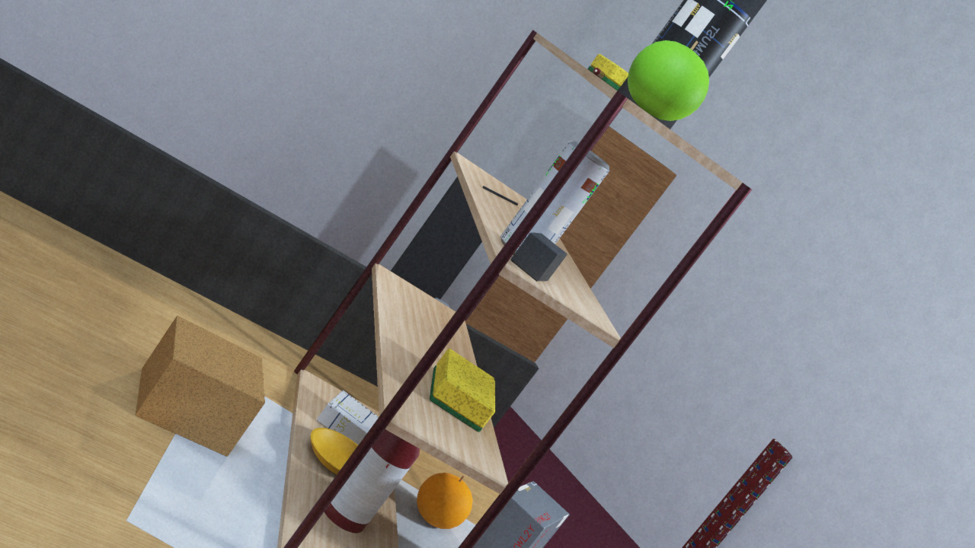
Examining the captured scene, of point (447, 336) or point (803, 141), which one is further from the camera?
point (803, 141)

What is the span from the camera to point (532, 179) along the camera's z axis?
4.939 meters

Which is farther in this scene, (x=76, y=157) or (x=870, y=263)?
(x=870, y=263)

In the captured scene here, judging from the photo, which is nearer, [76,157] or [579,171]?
[579,171]

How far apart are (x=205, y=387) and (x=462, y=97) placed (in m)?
3.692

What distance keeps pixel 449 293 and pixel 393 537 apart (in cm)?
375.8

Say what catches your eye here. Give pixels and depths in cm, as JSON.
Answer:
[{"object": "box", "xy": [201, 387], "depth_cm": 122.1}, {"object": "bottle", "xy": [372, 482], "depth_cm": 125.4}]

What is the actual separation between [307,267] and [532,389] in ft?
10.260

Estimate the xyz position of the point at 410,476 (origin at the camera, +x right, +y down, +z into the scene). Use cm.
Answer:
(-11.1, 29.5, 153.7)

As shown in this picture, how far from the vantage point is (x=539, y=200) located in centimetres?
102.5

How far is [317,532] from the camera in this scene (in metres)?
1.227

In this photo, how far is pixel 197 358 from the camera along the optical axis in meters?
1.236

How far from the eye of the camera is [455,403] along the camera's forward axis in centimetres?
121.0

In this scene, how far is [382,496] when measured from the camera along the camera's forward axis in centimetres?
126.7

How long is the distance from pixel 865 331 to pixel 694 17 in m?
3.010

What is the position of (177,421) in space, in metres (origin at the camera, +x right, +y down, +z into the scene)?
(-0.360, 0.171, 1.231)

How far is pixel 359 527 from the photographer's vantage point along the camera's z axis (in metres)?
1.279

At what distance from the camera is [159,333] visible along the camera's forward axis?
1.429m
